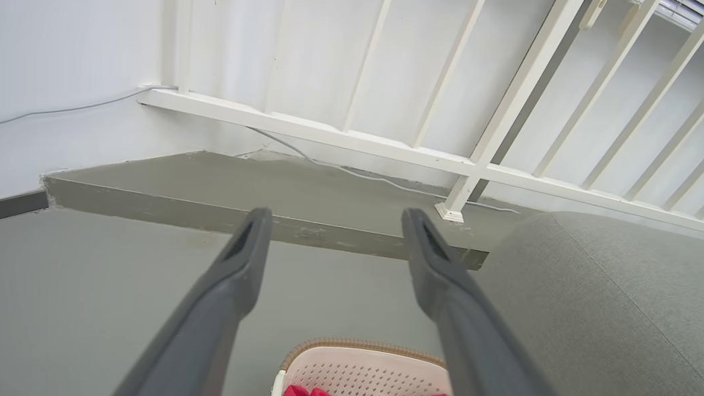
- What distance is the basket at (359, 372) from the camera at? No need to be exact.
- 48 centimetres
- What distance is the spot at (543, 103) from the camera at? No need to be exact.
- 103 centimetres
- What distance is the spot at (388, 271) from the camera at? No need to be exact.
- 82 centimetres
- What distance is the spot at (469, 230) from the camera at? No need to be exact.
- 96 centimetres
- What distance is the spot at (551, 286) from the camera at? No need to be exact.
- 54 centimetres
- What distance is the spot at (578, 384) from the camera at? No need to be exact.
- 46 centimetres
